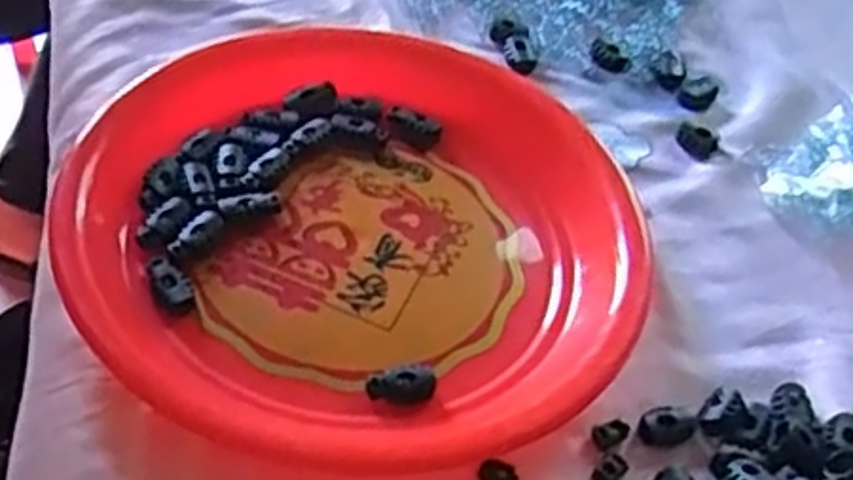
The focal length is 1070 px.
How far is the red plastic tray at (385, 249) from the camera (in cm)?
49.6
